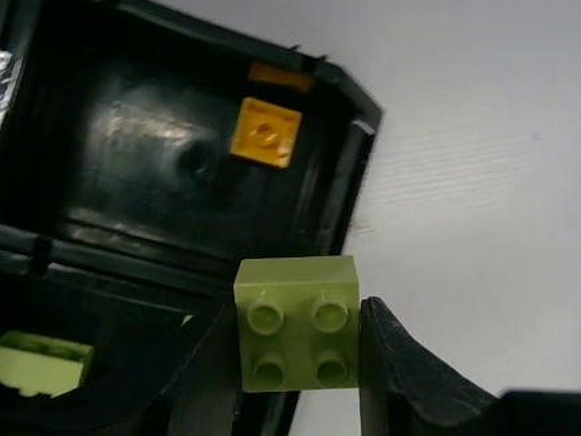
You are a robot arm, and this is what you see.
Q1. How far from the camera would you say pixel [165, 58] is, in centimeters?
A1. Roughly 28.4 centimeters

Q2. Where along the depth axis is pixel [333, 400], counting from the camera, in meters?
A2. Roughly 0.335 meters

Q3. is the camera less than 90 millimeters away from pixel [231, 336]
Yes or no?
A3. No

